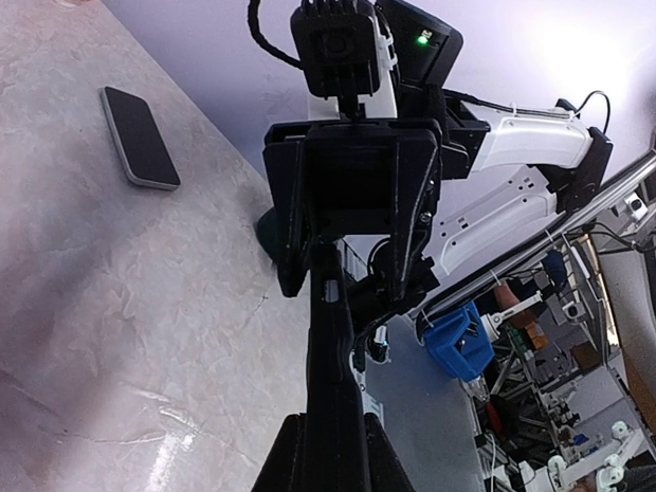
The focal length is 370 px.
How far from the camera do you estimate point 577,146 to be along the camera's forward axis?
348mm

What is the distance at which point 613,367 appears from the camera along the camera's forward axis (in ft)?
9.71

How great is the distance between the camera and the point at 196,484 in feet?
0.68

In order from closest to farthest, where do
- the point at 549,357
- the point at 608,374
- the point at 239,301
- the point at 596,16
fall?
the point at 239,301 → the point at 596,16 → the point at 608,374 → the point at 549,357

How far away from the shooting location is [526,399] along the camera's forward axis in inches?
120.95

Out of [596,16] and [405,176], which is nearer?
[405,176]

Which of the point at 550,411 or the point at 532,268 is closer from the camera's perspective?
the point at 532,268

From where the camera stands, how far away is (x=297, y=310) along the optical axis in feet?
1.49

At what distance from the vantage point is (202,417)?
248 mm

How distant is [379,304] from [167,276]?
0.29m

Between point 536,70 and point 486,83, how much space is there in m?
0.10

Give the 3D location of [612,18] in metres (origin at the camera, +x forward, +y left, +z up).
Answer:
(0.469, -0.541, 0.430)

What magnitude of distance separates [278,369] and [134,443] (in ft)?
0.60

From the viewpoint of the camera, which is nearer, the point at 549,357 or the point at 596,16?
the point at 596,16

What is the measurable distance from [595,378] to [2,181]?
4182 mm

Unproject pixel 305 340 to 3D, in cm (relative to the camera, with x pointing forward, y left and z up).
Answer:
(43.1, 2.7, -11.1)

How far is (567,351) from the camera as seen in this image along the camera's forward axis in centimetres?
325.9

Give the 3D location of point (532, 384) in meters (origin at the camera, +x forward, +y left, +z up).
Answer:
(3.181, -2.050, -1.387)

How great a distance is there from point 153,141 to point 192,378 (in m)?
0.26

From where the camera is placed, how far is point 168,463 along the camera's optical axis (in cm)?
20.1

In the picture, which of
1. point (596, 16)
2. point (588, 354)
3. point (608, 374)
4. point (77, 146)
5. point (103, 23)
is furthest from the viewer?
point (588, 354)

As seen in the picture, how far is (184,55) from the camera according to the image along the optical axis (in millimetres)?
569

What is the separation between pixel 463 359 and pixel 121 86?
818mm
